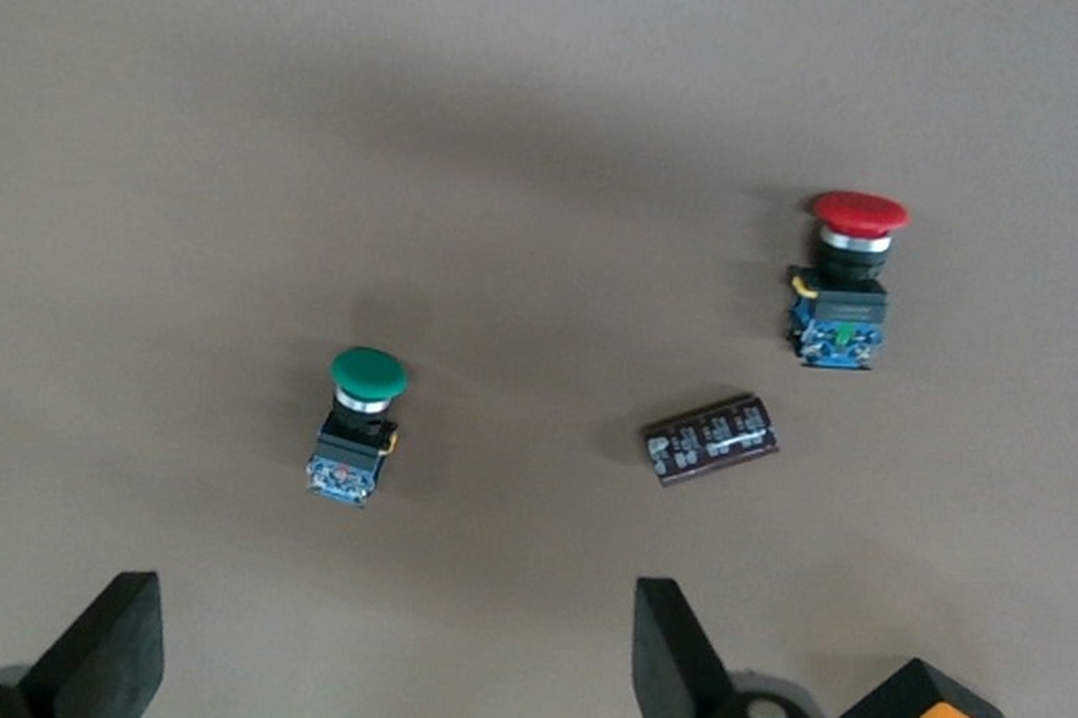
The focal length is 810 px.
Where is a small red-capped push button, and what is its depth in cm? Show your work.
Location: (858, 217)
Edge pixels: (816, 215), (908, 215)
Size in the image = 908 - 816 = 92 px
Physical size ≈ 4.0 cm
Depth = focal length * physical size / size in the image = 810 * 4.0 / 92 = 35.2 cm
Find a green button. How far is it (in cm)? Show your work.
Location: (373, 375)
Edge pixels: (331, 374), (404, 374)
Size in the image = 404 - 331 = 73 px
Physical size ≈ 3.6 cm
Depth = focal length * physical size / size in the image = 810 * 3.6 / 73 = 39.9 cm
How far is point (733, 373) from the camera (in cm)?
41.1
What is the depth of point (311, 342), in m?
0.42
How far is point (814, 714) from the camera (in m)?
0.11
